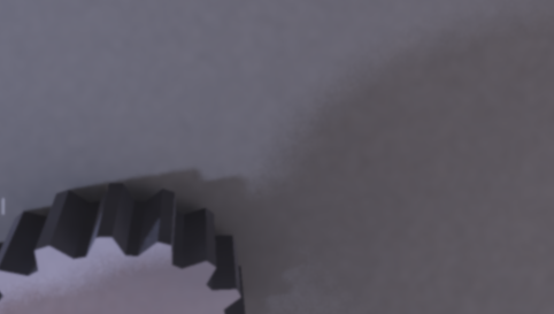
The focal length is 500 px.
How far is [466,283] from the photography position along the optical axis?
0.158 meters

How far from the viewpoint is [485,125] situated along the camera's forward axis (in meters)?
0.123

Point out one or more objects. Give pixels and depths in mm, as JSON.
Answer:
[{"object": "gear", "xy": [106, 283], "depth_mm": 111}]

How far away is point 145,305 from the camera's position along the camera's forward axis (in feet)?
0.382

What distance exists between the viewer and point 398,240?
14.3cm

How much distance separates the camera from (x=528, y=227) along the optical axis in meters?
0.147

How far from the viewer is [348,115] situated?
0.382 feet

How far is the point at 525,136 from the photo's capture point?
127 mm
